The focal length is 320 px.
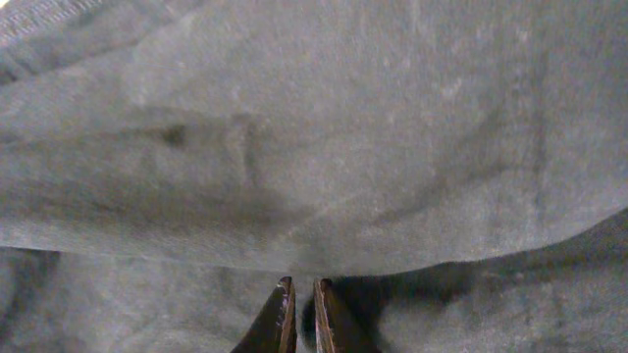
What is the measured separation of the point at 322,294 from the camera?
0.08 meters

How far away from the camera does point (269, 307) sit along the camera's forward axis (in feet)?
0.23
